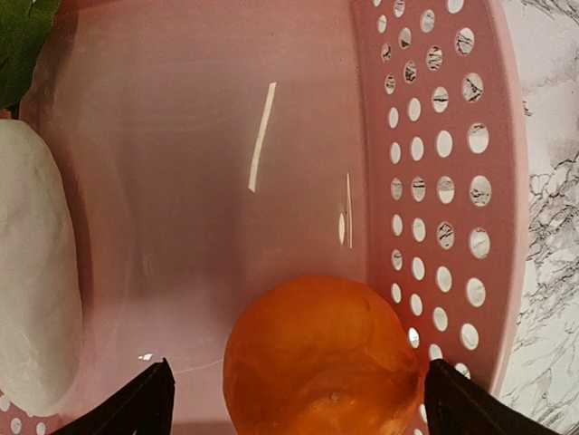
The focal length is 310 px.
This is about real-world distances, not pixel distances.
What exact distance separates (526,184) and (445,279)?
43 mm

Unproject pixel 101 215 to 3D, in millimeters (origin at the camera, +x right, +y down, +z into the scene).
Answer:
(-88, -4, 119)

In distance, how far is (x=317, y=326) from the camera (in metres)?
0.089

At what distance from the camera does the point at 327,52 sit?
0.128 m

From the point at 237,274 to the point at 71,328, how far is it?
77 mm

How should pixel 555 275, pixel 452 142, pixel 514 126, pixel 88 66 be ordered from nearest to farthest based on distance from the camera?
pixel 514 126 < pixel 452 142 < pixel 88 66 < pixel 555 275

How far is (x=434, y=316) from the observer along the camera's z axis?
3.87 inches

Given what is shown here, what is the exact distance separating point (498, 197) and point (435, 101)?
39 millimetres

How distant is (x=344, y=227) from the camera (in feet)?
0.455

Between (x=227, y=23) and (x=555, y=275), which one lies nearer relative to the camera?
(x=227, y=23)

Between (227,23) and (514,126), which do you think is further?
(227,23)

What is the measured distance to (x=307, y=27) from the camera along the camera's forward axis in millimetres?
125

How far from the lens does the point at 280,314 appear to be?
0.305 ft

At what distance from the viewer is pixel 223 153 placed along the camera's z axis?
126 mm

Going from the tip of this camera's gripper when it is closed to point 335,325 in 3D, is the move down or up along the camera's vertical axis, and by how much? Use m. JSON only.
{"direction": "up", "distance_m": 0.022}

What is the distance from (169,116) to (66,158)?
5.5 centimetres

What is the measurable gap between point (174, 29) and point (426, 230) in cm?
14.0

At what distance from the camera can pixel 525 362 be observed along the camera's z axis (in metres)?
0.181

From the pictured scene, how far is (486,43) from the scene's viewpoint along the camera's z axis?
0.062m

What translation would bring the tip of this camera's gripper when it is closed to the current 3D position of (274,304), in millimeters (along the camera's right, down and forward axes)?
(-8, -27, 5)

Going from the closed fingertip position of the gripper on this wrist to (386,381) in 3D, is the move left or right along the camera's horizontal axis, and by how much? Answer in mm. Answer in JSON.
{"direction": "right", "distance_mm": 29}

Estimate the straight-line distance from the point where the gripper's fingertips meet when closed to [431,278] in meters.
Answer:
0.058

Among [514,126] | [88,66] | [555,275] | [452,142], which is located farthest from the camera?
[555,275]

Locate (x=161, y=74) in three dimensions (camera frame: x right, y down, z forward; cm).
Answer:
(-6.0, -6.7, 11.7)

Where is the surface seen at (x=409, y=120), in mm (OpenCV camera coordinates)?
(43, -38, 104)

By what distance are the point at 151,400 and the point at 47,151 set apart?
0.098 m

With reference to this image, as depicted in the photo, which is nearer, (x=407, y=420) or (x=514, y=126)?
(x=514, y=126)
